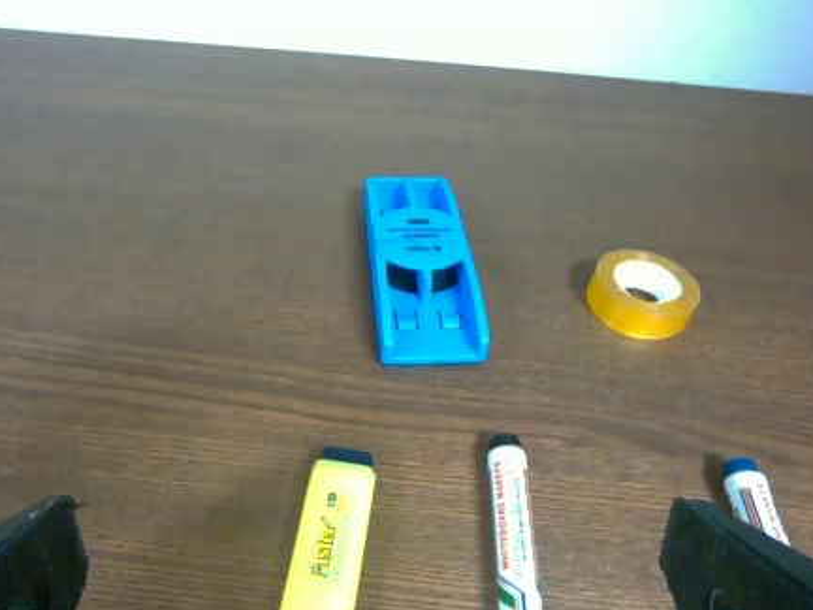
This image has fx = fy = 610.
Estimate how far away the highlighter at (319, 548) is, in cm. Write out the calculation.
True size: about 2.6 cm
Edge pixels: (293, 544), (364, 555)
Size in pixels = sqrt((364 - 293)^2 + (555 - 544)^2) = 72 px
Distance from the camera = focal length * true size / size in pixels = 610 * 2.6 / 72 = 22.0 cm
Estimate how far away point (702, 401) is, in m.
0.299
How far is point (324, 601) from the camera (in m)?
0.209
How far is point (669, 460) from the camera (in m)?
0.274
